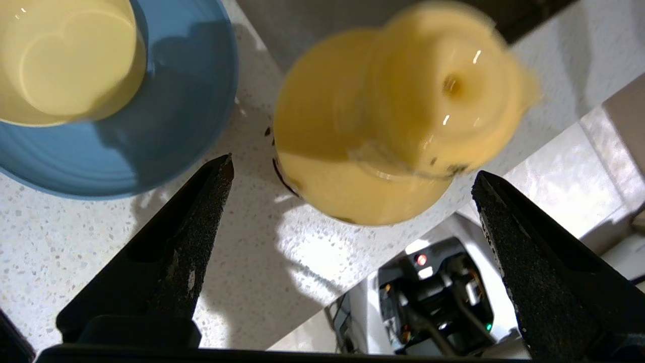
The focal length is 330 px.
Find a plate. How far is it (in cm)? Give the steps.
Location: (106, 159)
Edge pixels: (44, 192), (228, 20)
Size in the image = sqrt((228 - 44)^2 + (192 - 20)^2) = 252 px
Physical size: about 17.9 cm
Distance from the camera = focal length * physical size / size in the image = 330 * 17.9 / 252 = 23.4 cm
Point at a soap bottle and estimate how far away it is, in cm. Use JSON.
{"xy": [408, 95], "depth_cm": 5.3}
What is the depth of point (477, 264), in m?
0.950
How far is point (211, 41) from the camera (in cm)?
25.9
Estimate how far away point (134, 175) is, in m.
0.248
